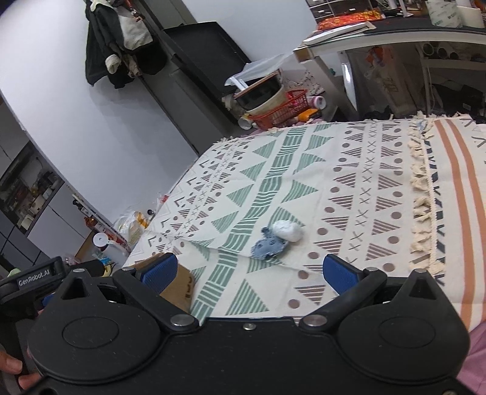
need width of the white soft ball -> about 3.1 centimeters
Tell me the distance from the camera to the white soft ball. -> about 35.0 centimeters
Find the depth of the box. -> about 38.7 centimeters
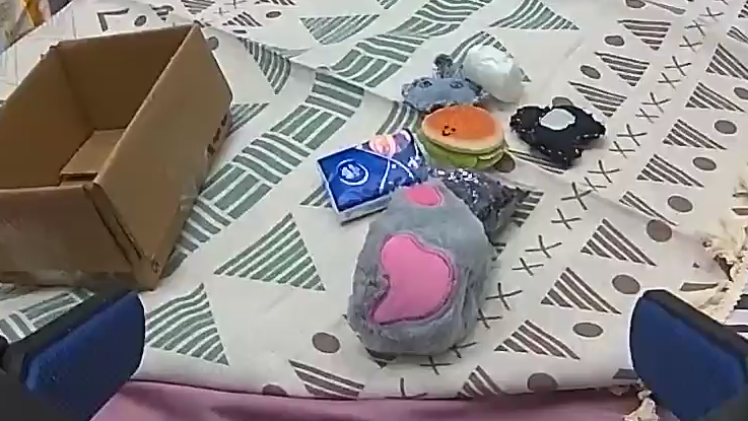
need width of the burger plush near (463, 135) -> about 6.0 centimeters
Tell me the distance from the camera to the black pouch. -> about 53.2 centimeters
Find the depth of the burger plush near (463, 135). -> about 51.2 centimeters
